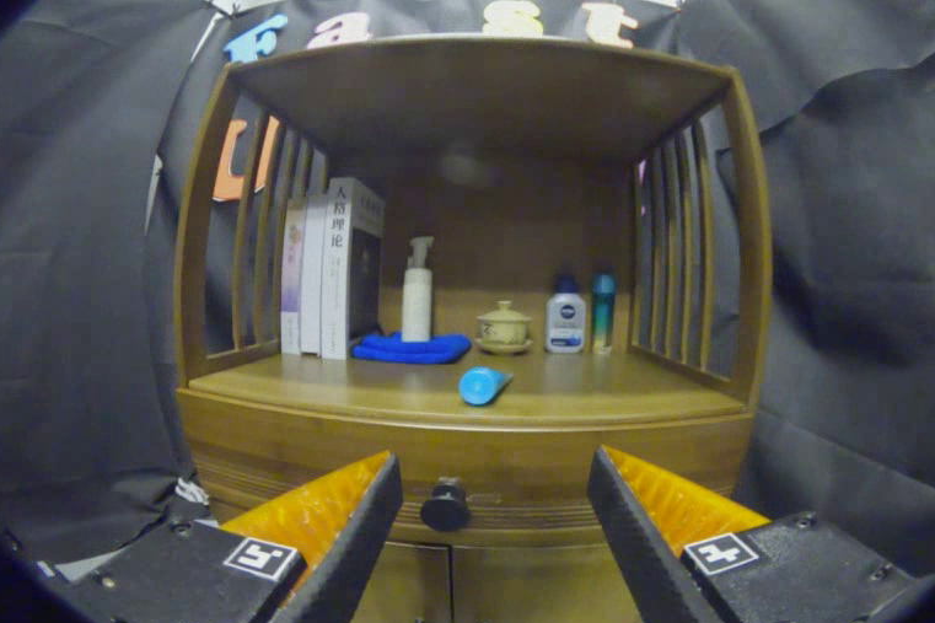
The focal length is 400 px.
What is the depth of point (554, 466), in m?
0.287
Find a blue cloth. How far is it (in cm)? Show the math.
Pixel: (382, 348)
Edges: (354, 347), (468, 350)
Span in pixels = √((468 − 354)² + (350 − 347)²) = 114 px
Physical span ≈ 15.6 cm
Depth = focal length × physical span ÷ span in pixels = 400 × 15.6 ÷ 114 = 54.7 cm
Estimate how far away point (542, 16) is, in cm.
102.3
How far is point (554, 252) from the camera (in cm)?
63.3
